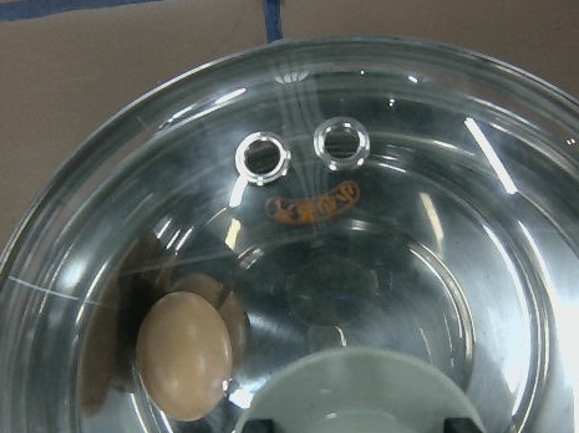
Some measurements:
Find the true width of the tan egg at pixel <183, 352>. roughly 4.1 cm
